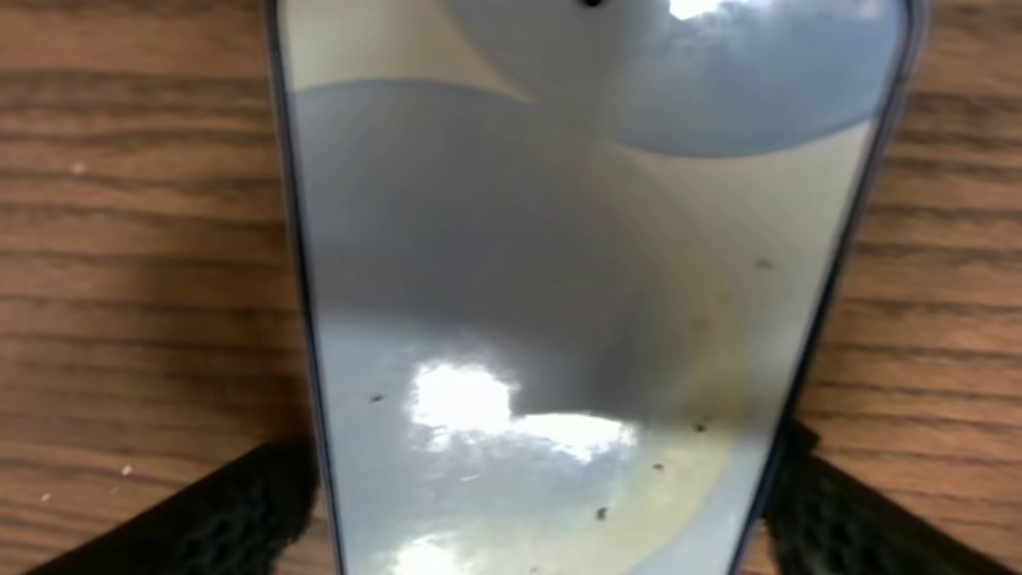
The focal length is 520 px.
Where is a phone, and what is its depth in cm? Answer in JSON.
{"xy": [580, 166], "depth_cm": 6.5}
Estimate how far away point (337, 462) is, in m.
0.09
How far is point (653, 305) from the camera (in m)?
0.07
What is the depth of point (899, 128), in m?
0.07
